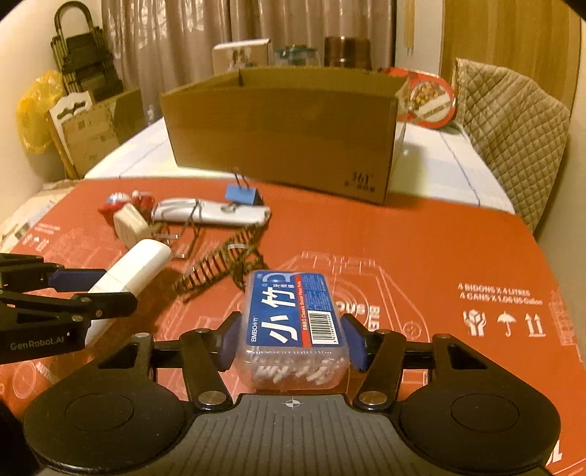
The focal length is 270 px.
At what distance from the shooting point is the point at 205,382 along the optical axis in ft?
0.208

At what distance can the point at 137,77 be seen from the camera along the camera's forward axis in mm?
1400

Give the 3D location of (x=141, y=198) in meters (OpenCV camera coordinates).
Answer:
(-0.184, -0.067, 0.296)

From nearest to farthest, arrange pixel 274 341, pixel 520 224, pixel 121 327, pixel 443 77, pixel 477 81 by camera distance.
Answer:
pixel 274 341
pixel 121 327
pixel 520 224
pixel 477 81
pixel 443 77

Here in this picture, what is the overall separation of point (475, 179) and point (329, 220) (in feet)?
0.914

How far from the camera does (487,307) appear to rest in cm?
19.7

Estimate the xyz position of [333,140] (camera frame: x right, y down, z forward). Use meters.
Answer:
(0.046, -0.124, 0.280)

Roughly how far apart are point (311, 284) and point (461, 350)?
9.3cm

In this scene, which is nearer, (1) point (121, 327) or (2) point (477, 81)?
(1) point (121, 327)

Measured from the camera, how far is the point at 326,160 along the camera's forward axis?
0.993 feet

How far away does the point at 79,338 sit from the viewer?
10.9 cm

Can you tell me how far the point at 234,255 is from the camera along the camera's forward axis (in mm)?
254

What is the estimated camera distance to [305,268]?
0.247m

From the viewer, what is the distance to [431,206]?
31.1 centimetres

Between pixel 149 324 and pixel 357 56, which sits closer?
pixel 149 324

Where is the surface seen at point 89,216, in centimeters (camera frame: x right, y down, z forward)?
(-31.2, -5.6, 33.8)

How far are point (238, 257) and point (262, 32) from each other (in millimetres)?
1493

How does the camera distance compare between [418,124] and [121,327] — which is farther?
[418,124]

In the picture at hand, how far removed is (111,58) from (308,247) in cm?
221.2

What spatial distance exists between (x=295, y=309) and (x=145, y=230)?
201mm

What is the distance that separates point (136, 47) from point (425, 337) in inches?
84.14

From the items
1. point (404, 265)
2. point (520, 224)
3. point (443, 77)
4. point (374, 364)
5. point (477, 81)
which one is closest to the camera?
point (374, 364)

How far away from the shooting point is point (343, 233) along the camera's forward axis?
0.919 ft
